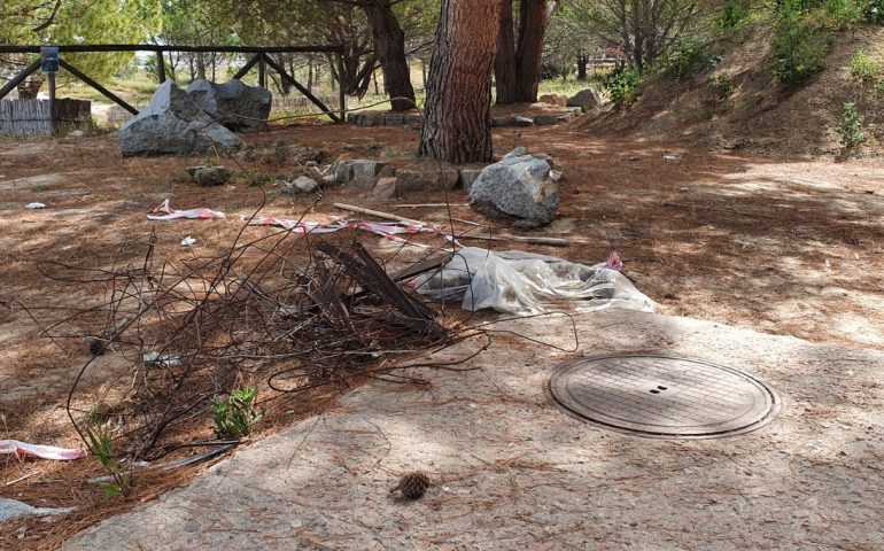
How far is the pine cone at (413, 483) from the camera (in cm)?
265.2
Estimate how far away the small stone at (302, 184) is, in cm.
871.1
